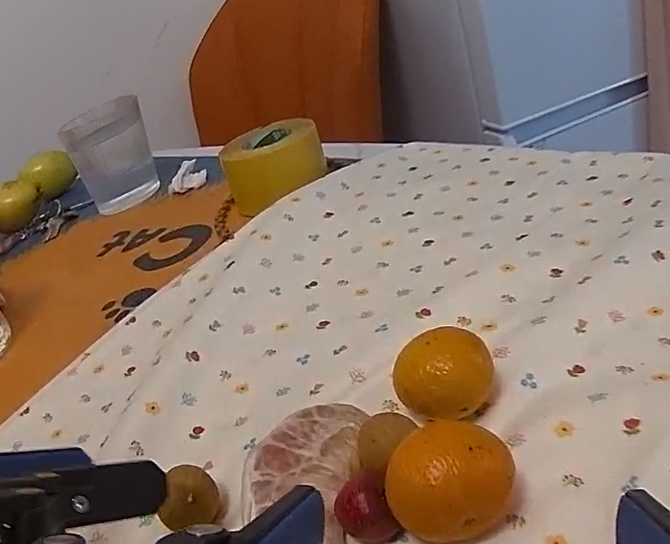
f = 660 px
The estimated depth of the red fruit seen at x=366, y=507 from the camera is 0.211 m.
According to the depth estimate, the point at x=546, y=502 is 0.209 m from the camera.
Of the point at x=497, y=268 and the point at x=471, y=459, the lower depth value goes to the point at x=471, y=459.
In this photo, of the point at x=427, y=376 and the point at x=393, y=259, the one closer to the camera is the point at x=427, y=376.
